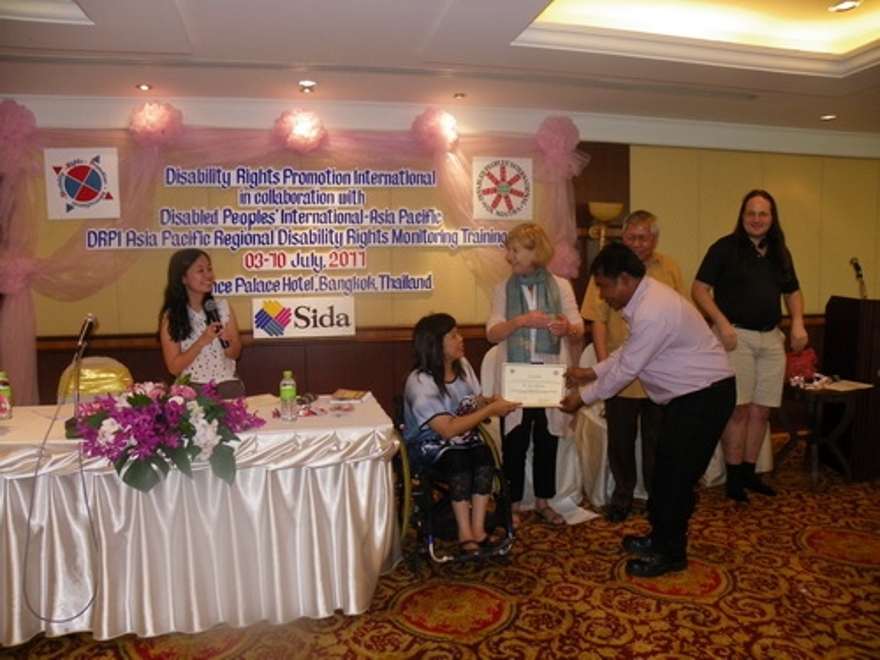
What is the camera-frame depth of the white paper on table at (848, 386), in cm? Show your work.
Edges: (824, 385), (873, 385)
Actual size across the line of sight ≈ 32.2 cm
Size in pixels = 873 − 824 = 49 px
Focal length ≈ 670 px
Depth = focal length × actual size / size in pixels = 670 × 32.2 / 49 = 440.3 cm
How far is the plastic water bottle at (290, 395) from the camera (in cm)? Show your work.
Edges: (287, 369), (289, 420)
Actual size across the line of sight ≈ 21.6 cm
Size in pixels = √((289 − 287)² + (420 − 369)²) = 51 px
Depth = focal length × actual size / size in pixels = 670 × 21.6 / 51 = 283.8 cm
